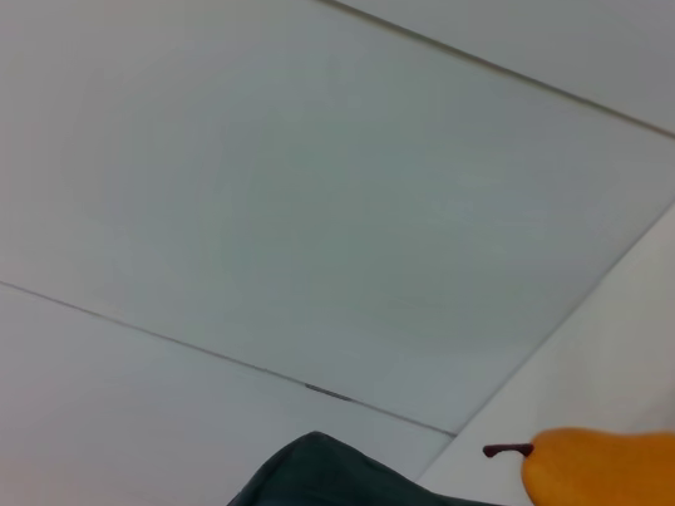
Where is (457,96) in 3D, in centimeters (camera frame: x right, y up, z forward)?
(6.8, 8.9, 43.3)

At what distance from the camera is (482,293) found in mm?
545

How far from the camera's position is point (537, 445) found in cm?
29.7

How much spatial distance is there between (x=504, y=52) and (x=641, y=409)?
0.684 feet

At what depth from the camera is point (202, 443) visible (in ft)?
2.671

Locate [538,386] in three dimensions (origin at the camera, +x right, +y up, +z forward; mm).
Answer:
(149, -99, 561)

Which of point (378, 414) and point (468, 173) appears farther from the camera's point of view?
point (378, 414)

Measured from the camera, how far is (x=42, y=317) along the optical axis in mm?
699

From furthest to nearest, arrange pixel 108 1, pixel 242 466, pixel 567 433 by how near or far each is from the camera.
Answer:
pixel 242 466, pixel 108 1, pixel 567 433

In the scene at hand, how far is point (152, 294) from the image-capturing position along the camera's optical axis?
631 mm

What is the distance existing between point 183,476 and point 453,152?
1.897 ft

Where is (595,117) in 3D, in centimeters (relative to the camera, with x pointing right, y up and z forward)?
(14.5, 7.6, 42.9)

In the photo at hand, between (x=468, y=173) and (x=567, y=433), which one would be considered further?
(x=468, y=173)

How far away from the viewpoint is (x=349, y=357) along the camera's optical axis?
0.633 meters

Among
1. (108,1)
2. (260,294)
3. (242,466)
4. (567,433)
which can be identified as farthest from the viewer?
(242,466)

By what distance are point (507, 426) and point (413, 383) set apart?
9.1 cm

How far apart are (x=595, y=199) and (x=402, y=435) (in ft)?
1.079

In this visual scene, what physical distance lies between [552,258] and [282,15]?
0.237 metres

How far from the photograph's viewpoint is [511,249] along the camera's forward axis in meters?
0.509

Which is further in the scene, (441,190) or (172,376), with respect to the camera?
(172,376)

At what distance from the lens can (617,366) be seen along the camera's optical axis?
46.2cm

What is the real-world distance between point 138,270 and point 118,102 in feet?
0.546

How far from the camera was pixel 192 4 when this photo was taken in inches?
16.63
